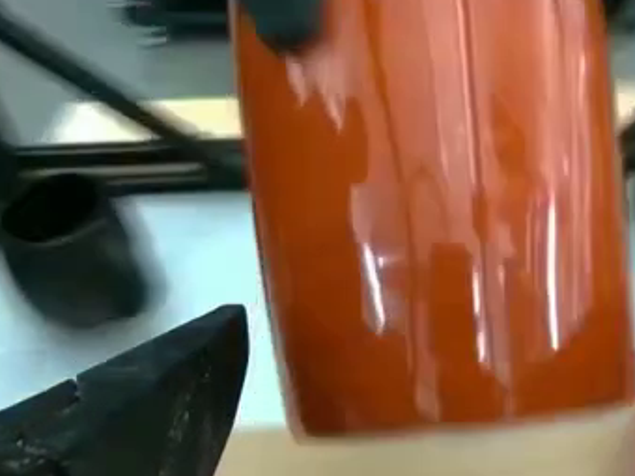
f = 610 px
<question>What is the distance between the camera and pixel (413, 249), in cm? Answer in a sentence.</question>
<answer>The camera is separated from pixel (413, 249) by 10.3 centimetres.</answer>
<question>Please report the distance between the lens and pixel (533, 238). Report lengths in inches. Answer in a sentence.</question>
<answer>Pixel (533, 238) is at a depth of 4.0 inches.</answer>
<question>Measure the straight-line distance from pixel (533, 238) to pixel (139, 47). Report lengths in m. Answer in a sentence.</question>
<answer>In the real scene, pixel (533, 238) and pixel (139, 47) are separated by 2.772 metres, point to point.</answer>
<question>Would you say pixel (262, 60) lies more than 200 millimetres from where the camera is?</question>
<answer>No</answer>
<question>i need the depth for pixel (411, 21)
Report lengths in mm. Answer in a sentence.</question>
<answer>In this image, the depth of pixel (411, 21) is roughly 104 millimetres.</answer>
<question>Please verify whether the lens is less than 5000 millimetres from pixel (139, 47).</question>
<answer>Yes</answer>
